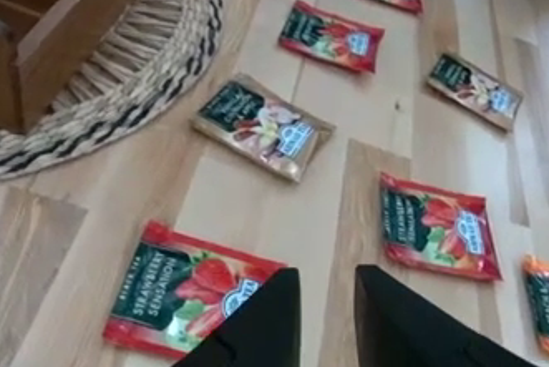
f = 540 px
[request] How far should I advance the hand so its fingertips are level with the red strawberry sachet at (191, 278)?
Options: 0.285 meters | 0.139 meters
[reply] 0.139 meters
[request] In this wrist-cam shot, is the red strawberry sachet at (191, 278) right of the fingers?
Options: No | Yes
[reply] No
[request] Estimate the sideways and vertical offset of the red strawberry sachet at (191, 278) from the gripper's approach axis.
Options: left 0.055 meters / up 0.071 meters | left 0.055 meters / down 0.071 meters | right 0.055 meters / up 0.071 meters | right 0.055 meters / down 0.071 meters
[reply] left 0.055 meters / down 0.071 meters
